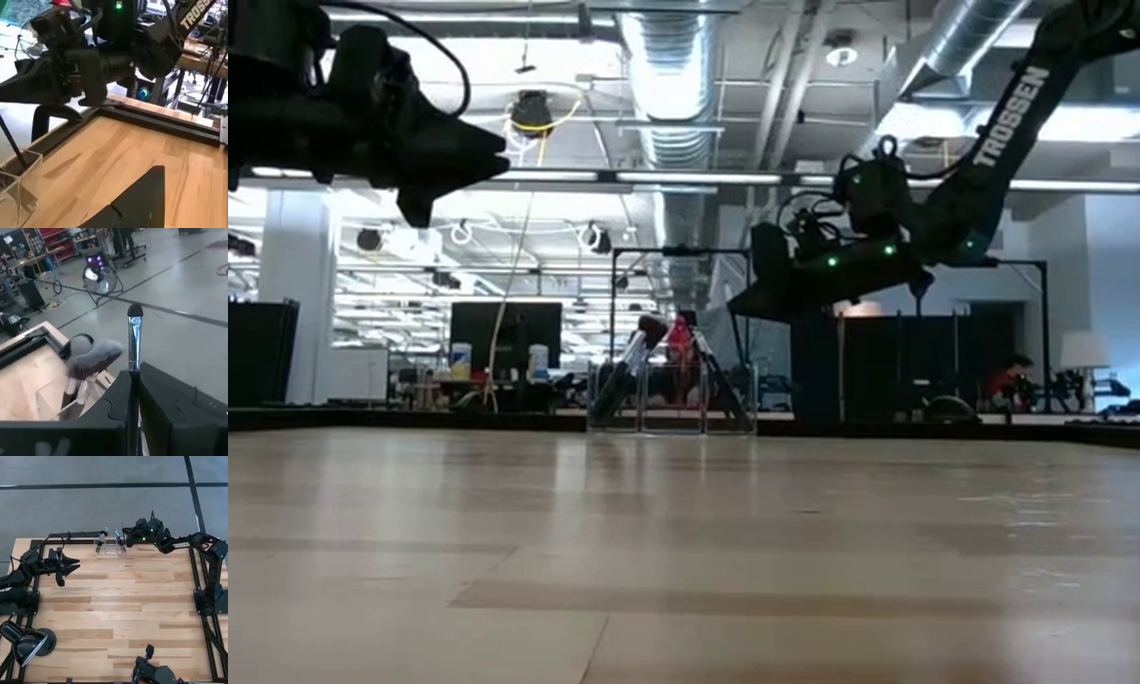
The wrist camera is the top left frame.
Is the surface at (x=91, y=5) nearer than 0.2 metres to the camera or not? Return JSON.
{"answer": false}
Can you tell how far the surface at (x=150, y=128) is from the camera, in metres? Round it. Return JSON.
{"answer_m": 0.74}
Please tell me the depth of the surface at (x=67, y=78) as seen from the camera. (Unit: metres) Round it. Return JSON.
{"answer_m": 0.39}
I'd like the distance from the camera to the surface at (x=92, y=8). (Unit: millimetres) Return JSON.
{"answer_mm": 422}
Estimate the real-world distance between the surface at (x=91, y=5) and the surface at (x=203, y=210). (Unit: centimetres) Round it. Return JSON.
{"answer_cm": 34}
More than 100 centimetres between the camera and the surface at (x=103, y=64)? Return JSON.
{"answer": false}
